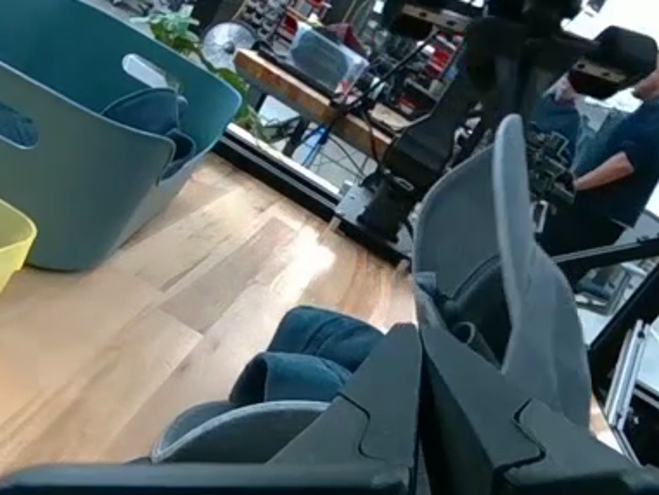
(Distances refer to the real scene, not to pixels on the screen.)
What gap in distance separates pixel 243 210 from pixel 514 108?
12.08 inches

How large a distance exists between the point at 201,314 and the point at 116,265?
6.6 cm

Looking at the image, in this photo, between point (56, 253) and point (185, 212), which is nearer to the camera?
point (56, 253)

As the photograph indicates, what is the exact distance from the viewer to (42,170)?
0.352 meters

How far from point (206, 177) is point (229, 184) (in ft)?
0.093

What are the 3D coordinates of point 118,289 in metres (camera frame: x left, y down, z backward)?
(0.135, 0.028, -0.373)

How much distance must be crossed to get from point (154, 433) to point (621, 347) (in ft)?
2.227

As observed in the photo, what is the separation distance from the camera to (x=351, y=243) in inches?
26.21

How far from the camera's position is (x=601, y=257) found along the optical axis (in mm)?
767

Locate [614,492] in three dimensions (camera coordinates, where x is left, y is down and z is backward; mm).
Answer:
(-20, 17, -37)

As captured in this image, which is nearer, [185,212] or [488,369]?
[488,369]

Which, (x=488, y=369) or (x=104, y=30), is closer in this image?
(x=488, y=369)

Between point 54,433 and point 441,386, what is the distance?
239 mm

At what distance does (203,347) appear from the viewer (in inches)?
14.46

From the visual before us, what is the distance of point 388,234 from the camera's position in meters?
0.719

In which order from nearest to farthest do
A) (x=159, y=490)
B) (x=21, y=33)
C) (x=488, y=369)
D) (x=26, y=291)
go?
(x=159, y=490) < (x=488, y=369) < (x=26, y=291) < (x=21, y=33)

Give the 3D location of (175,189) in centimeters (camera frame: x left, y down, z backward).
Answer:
(12.9, -4.9, -48.8)

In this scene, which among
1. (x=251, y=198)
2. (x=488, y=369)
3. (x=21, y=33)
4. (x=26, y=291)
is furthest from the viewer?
(x=251, y=198)

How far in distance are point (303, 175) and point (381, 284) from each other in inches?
8.72

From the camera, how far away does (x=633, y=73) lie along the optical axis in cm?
38.8

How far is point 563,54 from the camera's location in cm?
36.2

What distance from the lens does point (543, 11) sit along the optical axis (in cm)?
35.6

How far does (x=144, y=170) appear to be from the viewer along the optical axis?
0.375 m
